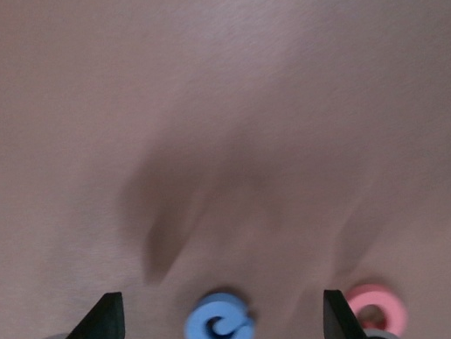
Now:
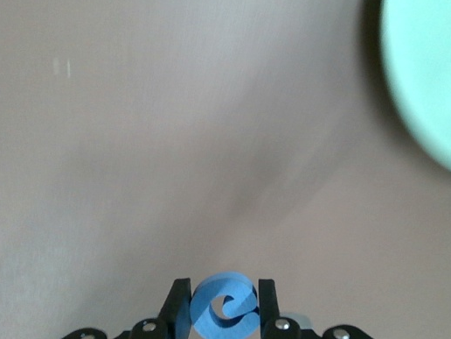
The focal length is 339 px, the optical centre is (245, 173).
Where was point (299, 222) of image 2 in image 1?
[388, 51]
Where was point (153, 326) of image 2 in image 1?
on the gripper
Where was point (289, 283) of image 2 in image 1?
[385, 151]
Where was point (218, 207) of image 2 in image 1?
[264, 41]
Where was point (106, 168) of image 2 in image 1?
[100, 3]
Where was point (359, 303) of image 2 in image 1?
out of view
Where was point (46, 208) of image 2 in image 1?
[31, 74]
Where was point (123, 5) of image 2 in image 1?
out of view
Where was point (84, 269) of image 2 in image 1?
[93, 157]
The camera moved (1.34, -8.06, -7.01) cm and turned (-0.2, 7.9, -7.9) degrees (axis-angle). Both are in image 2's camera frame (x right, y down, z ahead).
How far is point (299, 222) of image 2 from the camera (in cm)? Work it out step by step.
Same point in image 1: (388, 51)
Lens distortion: small
Corrected for the turn = (388, 51) rotated by (0.2, -7.9, 7.9) degrees = (350, 72)
Disparity in y = 72 - 222 = -150 px
Pixels from centre = 72 - 173 = -101 px
Depth = (focal length * move down - pixels from centre * move ahead) / disparity = (339 * (-8.06) - (-101) * (-7.01)) / (-150) = (-2732.34 - 708.01) / (-150) = -3440.35 / (-150) = 22.9 cm
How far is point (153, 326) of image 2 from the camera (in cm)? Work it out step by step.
Same point in image 1: it moves with the camera, so can't triangulate
Depth by eye ≈ 11.6 cm
